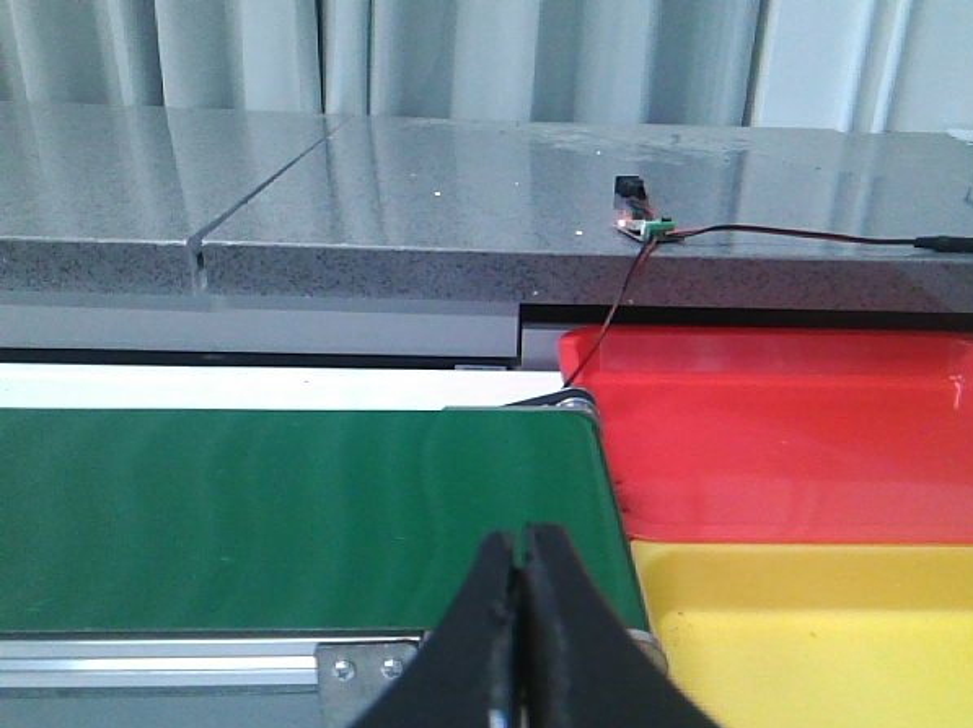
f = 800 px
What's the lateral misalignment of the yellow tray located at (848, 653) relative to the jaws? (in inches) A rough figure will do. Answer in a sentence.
Measured sideways from the fingers, the position of the yellow tray located at (848, 653) is 5 inches right.

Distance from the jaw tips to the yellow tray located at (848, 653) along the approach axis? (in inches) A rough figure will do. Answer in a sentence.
The axial distance from the jaws to the yellow tray located at (848, 653) is 7 inches.

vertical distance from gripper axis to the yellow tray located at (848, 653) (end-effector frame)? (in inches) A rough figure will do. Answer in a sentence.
The gripper's vertical error to the yellow tray located at (848, 653), expressed in its own frame, is 7 inches down.

